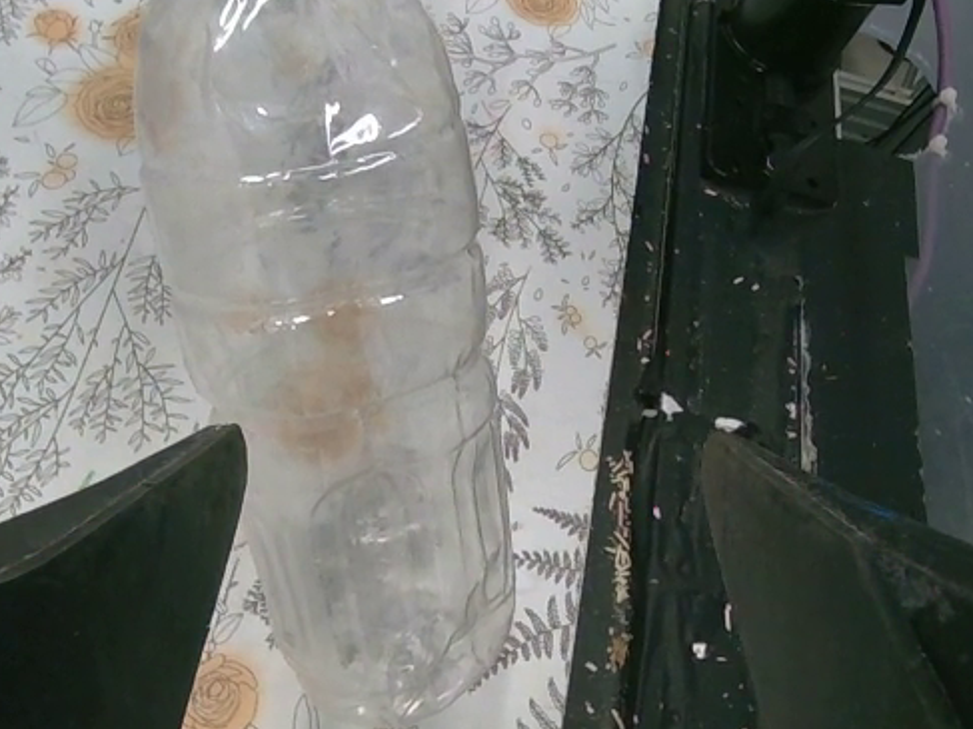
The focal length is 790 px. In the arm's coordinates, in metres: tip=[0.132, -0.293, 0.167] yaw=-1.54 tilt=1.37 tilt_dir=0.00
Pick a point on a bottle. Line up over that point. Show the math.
Bottle: at (308, 184)
Where the gripper would land: (408, 597)
Offset right in the picture ≈ -0.035 m
Offset up in the picture ≈ 0.037 m
Picture right, in the arm's axes = (cos(yaw), sin(yaw)) = (cos(-1.54), sin(-1.54)) = (0.031, -1.000)
Picture up, in the arm's axes = (-sin(yaw), cos(yaw)) = (1.000, 0.031)
Move = offset right * picture right + offset up * picture up = -0.035 * (0.031, -1.000) + 0.037 * (1.000, 0.031) = (0.036, 0.036) m
New position = tip + move = (0.132, -0.293) + (0.036, 0.036) = (0.168, -0.257) m
Distance to move = sqrt(0.036^2 + 0.036^2) = 0.051 m
Lined up before moving (within 0.02 m)? 0.051 >= 0.02, so no
